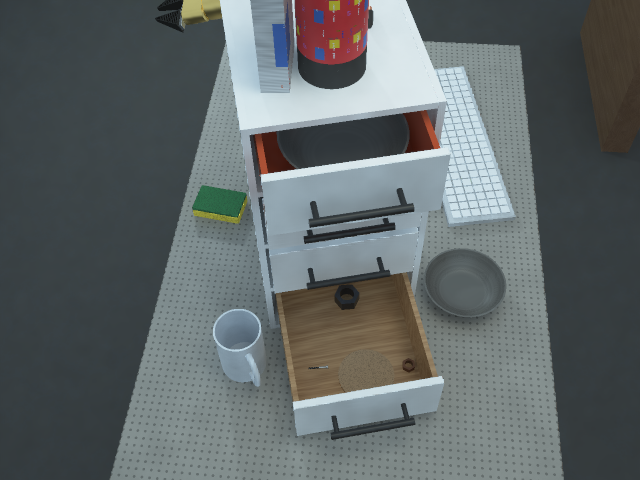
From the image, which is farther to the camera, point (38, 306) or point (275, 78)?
point (38, 306)

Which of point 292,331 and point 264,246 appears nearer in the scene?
point 264,246

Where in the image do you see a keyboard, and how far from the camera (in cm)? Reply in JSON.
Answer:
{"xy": [469, 158], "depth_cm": 146.8}

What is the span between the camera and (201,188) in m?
1.424

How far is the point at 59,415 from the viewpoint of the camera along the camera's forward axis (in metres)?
2.028

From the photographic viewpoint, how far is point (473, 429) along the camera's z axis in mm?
1152

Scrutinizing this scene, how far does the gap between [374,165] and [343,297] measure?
1.559ft

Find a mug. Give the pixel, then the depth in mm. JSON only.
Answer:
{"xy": [239, 336], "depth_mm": 1229}

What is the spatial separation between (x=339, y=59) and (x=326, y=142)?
16.1cm

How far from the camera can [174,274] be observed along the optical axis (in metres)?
1.337

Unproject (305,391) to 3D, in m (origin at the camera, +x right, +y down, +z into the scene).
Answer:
(-0.024, 0.247, 1.182)

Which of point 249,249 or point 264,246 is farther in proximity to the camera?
point 249,249

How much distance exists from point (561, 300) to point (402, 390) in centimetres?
130.3

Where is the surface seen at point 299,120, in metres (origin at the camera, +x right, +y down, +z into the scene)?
(-0.025, -0.145, 0.878)

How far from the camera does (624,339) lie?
213.4 cm

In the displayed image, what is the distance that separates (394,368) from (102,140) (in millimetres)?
1809

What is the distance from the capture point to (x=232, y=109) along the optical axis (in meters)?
1.589

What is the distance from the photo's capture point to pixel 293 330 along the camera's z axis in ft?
4.096

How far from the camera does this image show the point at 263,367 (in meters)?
1.211
